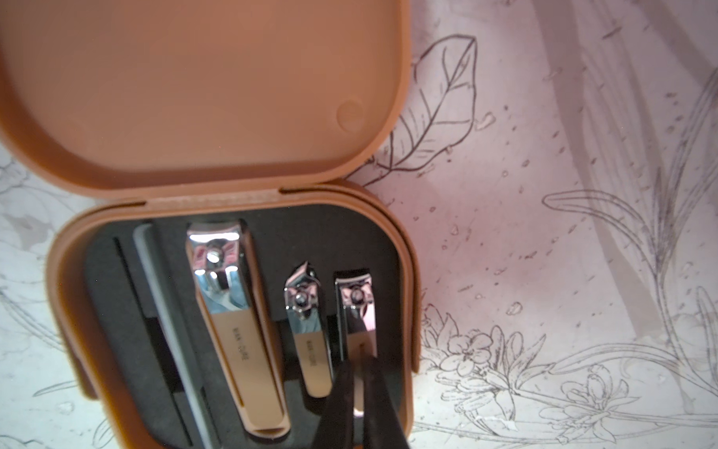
distance from camera to point 421,179 (centimeters) ... 9.1
point 629,151 z-depth (centimeters) ... 9.2
point 262,391–point 629,151 distance (centimeters) ... 15.0
point 111,93 observed depth (centimeters) ... 7.0
